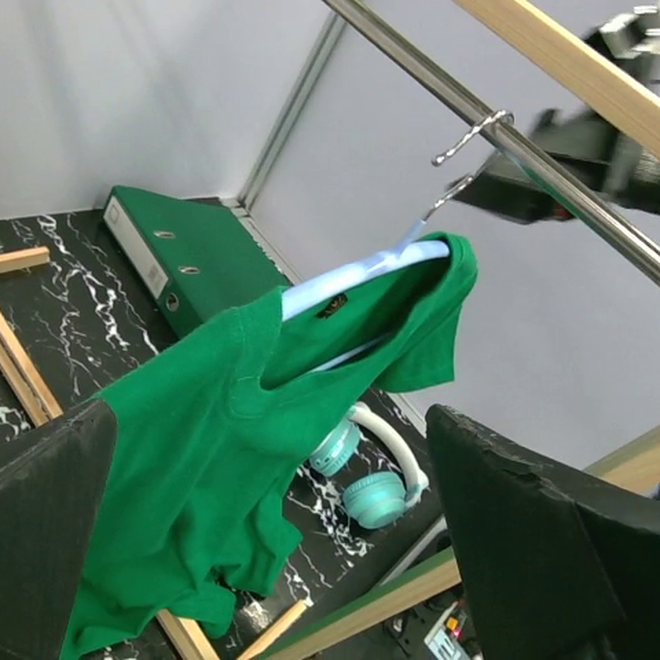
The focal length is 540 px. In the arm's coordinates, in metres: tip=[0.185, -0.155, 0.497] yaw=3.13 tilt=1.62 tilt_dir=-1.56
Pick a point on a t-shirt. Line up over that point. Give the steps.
T-shirt: at (223, 415)
Where the gripper would land: below the picture
Offset right in the picture ≈ 0.017 m
Offset up in the picture ≈ 0.058 m
Picture right, in the arm's axes = (cos(yaw), sin(yaw)) = (cos(3.13), sin(3.13)) = (-1.000, 0.012)
Picture up, in the arm's axes = (-sin(yaw), cos(yaw)) = (-0.012, -1.000)
Move = offset right × picture right + offset up × picture up = 0.017 × (-1.000, 0.012) + 0.058 × (-0.012, -1.000) = (-0.018, -0.058) m
Goal = tip + move = (0.185, -0.155) + (-0.018, -0.058) = (0.167, -0.213) m
Distance to move = √((-0.018)² + (-0.058)²) = 0.061 m
Already lined up (within 0.02 m)? 0.061 ≥ 0.02, so no
